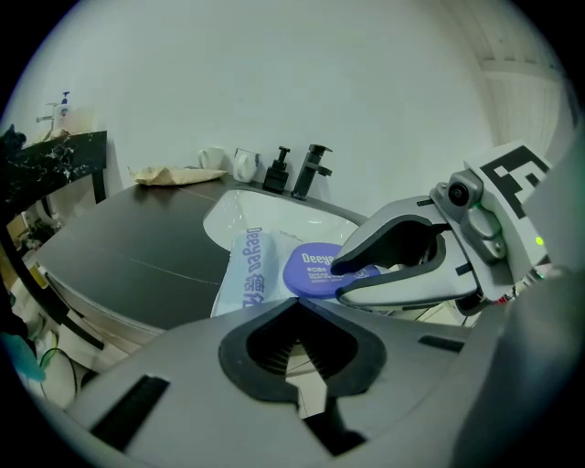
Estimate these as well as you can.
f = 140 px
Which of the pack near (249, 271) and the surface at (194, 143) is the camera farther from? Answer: the surface at (194, 143)
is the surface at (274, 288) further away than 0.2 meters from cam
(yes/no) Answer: no
